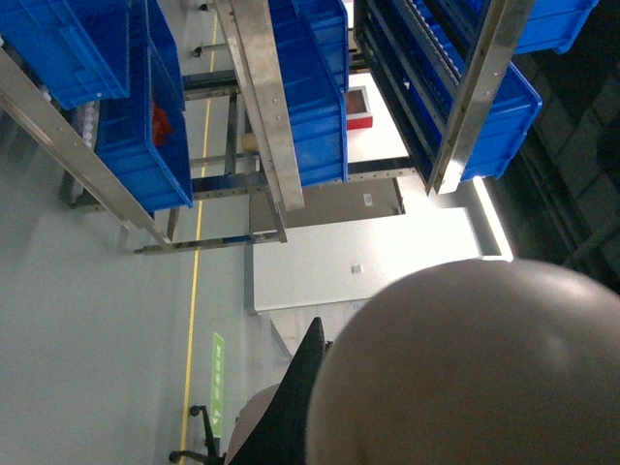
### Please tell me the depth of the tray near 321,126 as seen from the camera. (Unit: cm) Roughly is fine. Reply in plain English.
Looking through the camera, the tray near 321,126 is about 109cm away.

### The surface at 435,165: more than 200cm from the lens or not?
No

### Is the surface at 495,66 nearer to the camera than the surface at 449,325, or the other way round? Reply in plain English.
Between the surface at 449,325 and the surface at 495,66, the one closer to the camera is the surface at 449,325.

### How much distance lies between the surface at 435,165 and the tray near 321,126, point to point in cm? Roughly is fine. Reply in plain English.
The distance from the surface at 435,165 to the tray near 321,126 is 44cm.

